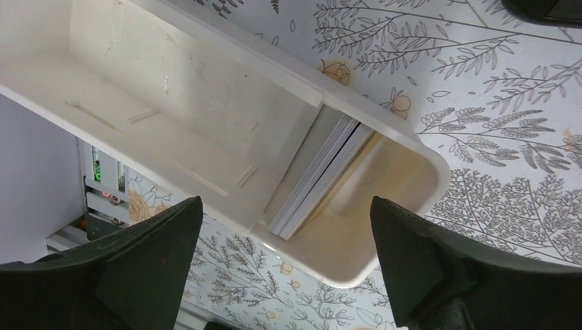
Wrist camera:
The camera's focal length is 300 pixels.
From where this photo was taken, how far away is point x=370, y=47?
6.7in, roughly.
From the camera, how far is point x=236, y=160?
Approximately 8.6in.
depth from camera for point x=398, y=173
It's roughly 7.4in from the lens.
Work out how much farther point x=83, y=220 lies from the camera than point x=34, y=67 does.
Estimated 6.9in.
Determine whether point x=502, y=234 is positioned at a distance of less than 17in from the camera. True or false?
true
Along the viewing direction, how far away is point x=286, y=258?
Around 6.8in.
